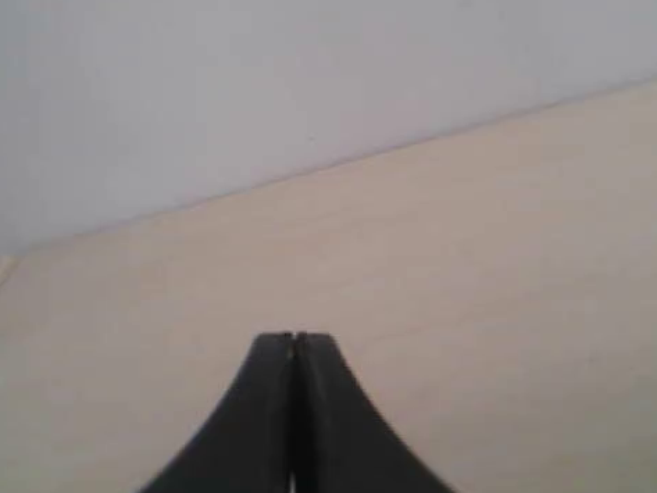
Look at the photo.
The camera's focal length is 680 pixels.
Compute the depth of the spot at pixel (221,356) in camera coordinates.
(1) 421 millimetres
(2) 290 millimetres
1
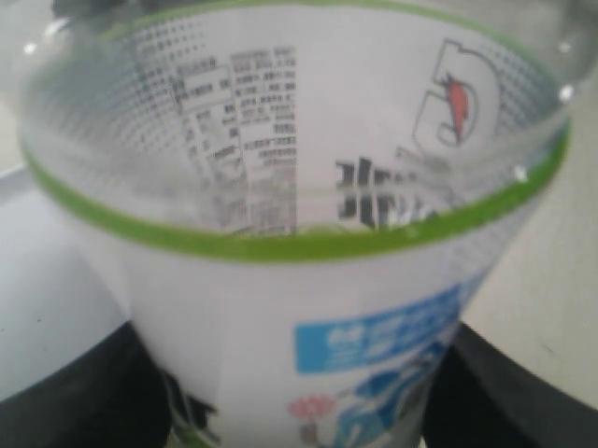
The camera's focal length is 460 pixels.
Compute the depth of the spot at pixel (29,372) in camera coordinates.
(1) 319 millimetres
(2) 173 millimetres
2
